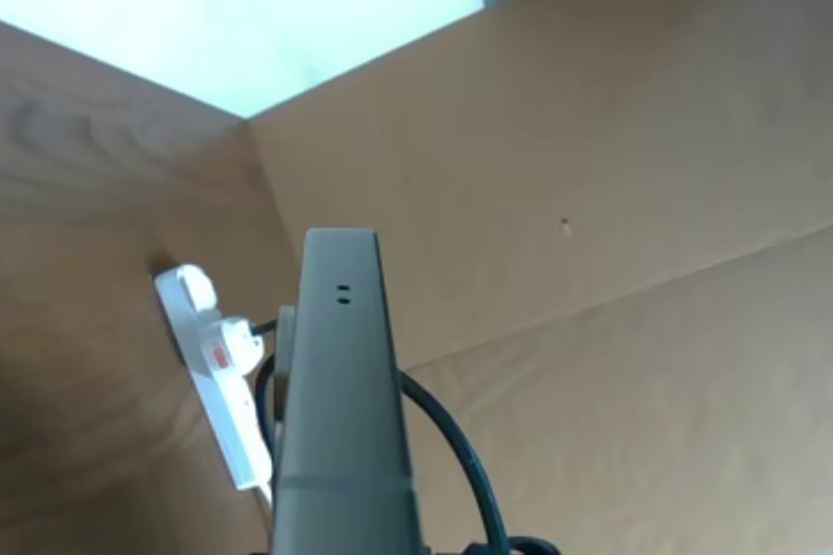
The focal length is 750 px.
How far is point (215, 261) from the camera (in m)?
0.809
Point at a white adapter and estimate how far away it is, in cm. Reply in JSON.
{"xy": [222, 351], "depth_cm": 64.6}
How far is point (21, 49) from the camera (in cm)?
57.9
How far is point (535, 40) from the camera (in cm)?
94.3
